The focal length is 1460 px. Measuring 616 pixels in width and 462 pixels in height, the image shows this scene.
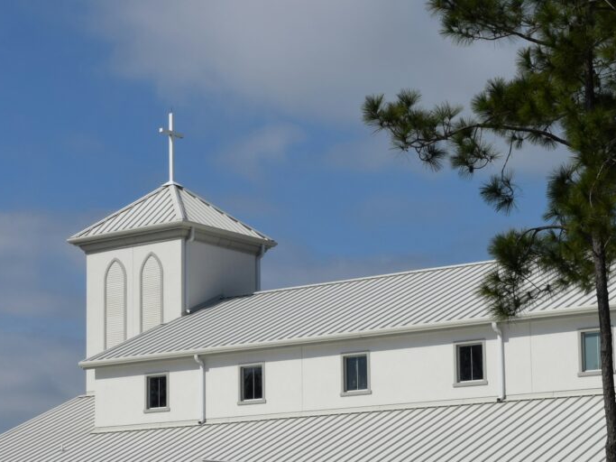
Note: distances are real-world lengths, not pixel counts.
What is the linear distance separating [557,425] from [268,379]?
33.6 feet

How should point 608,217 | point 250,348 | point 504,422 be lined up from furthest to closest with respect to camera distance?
point 250,348, point 504,422, point 608,217

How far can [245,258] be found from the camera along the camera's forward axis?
5030 centimetres

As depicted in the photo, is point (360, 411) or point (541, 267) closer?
point (541, 267)

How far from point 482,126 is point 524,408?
13964mm

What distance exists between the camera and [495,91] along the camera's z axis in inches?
904

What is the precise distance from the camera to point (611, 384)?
71.1 feet

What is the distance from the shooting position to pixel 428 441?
116ft

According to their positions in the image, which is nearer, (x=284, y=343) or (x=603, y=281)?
(x=603, y=281)

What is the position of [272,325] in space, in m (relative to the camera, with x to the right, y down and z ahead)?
(-1.02, 2.74, 42.39)

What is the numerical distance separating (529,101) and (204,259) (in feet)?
88.1

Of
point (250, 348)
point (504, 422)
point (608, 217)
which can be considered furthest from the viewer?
point (250, 348)

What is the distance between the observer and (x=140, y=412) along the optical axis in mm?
43860

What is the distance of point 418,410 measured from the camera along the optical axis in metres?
38.0

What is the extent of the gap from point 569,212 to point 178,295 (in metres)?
27.6

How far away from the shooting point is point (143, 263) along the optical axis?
1918 inches

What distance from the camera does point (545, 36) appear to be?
2251 cm

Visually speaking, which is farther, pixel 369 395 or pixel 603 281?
pixel 369 395

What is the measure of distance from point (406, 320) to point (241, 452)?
5626 millimetres

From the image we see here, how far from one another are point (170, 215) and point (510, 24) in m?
26.3

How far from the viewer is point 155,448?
1622 inches

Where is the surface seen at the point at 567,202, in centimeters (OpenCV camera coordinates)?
(380, -42, 2125)

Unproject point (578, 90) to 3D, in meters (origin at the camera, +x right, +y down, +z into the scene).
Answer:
(4.21, -2.18, 22.60)
